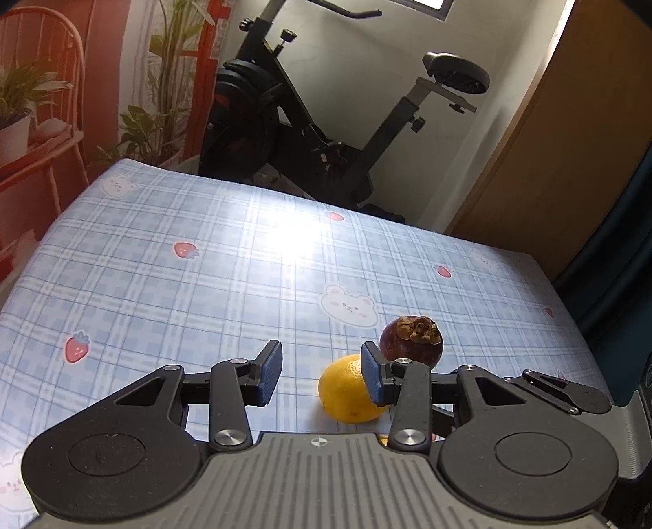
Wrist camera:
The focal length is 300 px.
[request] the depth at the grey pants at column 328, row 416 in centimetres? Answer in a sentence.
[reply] I can't tell, because I don't see any grey pants.
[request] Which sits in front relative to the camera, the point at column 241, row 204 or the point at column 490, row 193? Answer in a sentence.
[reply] It looks like the point at column 241, row 204 is nearer.
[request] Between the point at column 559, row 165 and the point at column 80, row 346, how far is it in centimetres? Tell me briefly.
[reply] Approximately 78.1 centimetres.
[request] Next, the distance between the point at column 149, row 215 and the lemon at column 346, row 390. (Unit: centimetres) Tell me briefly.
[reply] roughly 28.5 centimetres
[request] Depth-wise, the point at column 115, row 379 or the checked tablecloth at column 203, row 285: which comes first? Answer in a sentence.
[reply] It looks like the point at column 115, row 379 is nearer.
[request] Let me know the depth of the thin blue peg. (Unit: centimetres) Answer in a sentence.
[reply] This photo doesn't show any thin blue peg.
